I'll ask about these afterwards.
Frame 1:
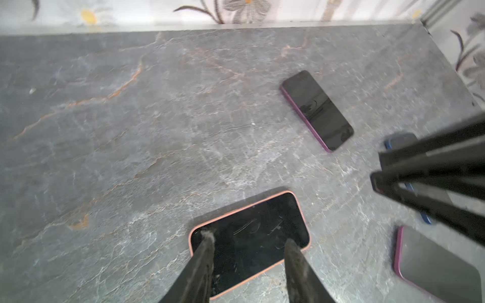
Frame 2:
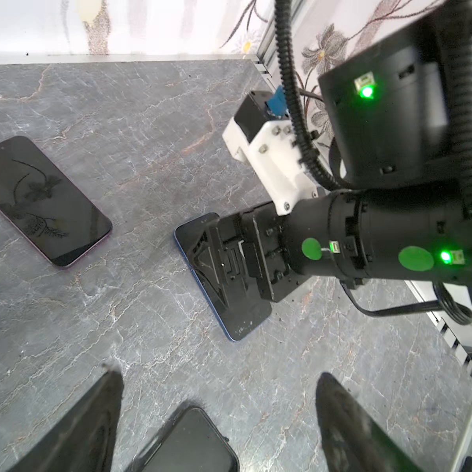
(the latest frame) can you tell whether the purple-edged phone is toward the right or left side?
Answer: Left
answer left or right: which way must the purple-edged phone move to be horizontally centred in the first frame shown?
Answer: Left
